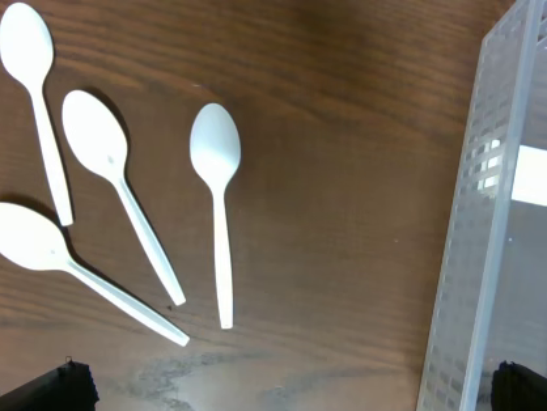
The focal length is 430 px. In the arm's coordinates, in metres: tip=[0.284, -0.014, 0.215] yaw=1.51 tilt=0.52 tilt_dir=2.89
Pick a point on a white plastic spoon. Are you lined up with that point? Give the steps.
White plastic spoon: pixel (213, 139)
Spot straight below the gripper: (253, 297)
Offset right in the image ~ -0.032 m
Offset up in the image ~ 0.118 m
Image right, in the arm's axes = (cos(yaw), sin(yaw)) = (cos(1.51), sin(1.51)) = (0.061, 0.998)
Image up, in the arm's axes = (-sin(yaw), cos(yaw)) = (-0.998, 0.061)
Move = offset right * image right + offset up * image up = -0.032 * (0.061, 0.998) + 0.118 * (-0.998, 0.061) = (-0.120, -0.025) m
New position = tip + move = (0.284, -0.014) + (-0.120, -0.025) = (0.164, -0.039) m
Length of the move = sqrt((-0.120)**2 + (-0.025)**2) = 0.123 m
Lined up (within 0.02 m)? 0.123 >= 0.02, so no
